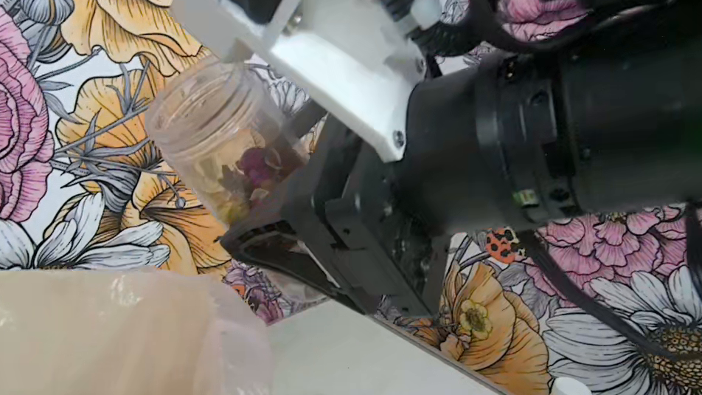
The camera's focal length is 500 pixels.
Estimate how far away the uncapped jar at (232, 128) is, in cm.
22.0
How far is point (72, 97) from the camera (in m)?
0.543
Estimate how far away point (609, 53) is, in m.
0.144
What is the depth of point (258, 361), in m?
0.293
